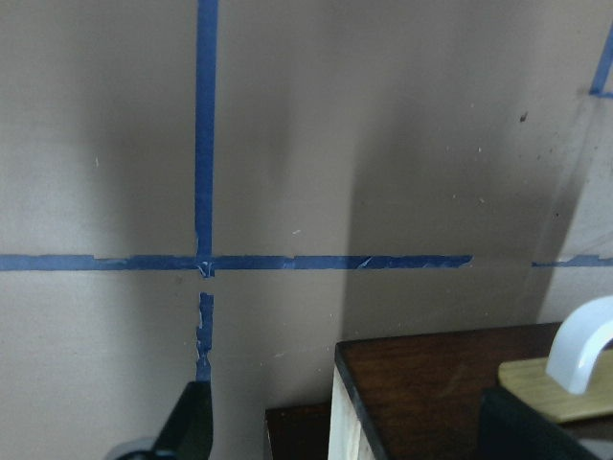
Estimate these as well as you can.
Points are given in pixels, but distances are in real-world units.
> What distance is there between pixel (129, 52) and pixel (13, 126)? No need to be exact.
7 centimetres
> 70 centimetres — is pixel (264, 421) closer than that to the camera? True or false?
true
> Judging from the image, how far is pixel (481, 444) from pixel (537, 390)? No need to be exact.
10 centimetres
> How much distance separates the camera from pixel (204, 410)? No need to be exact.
14 centimetres
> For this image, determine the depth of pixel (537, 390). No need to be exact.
23 centimetres
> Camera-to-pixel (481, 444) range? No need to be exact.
15 centimetres
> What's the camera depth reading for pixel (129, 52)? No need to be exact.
22 centimetres
